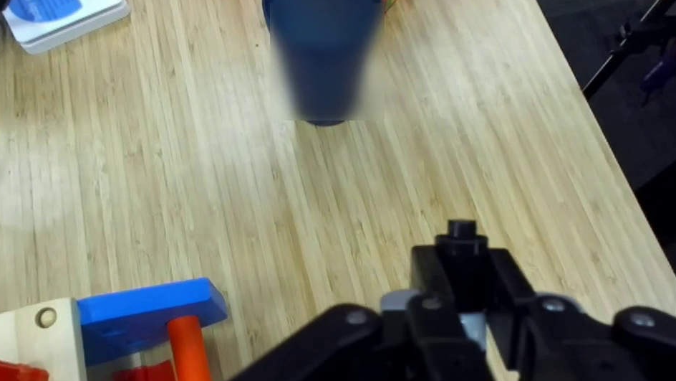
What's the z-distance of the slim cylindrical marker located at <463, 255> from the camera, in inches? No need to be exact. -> That's 6in.
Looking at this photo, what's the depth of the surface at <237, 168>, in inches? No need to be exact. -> Close to 18in.
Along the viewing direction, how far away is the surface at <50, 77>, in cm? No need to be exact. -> That's 48cm.
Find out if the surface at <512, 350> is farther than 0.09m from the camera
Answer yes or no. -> Yes.
